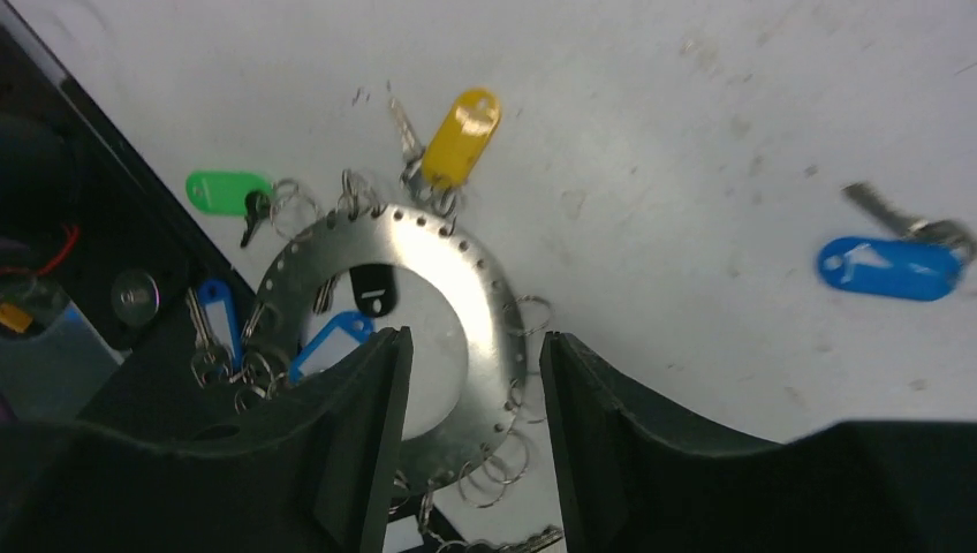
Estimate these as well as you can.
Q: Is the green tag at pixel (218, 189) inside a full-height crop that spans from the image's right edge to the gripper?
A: no
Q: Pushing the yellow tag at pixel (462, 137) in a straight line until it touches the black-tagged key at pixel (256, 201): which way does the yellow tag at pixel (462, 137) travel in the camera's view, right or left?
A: left
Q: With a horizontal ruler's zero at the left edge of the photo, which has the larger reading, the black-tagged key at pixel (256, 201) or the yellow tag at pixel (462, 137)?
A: the yellow tag
